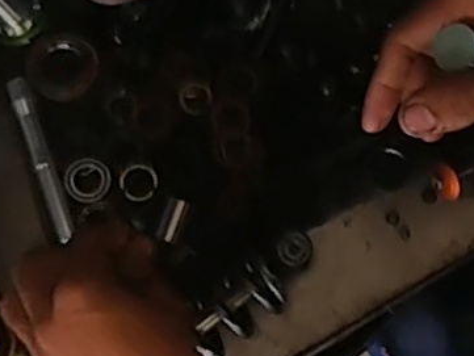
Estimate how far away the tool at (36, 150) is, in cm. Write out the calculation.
Edge pixels: (14, 77), (68, 241)
Actual span across the view ≈ 12.6 cm
Span in pixels = √((68 - 14)² + (241 - 77)²) = 173 px
Focal length ≈ 730 px
Depth = focal length · actual span / span in pixels = 730 · 12.6 / 173 = 53.2 cm
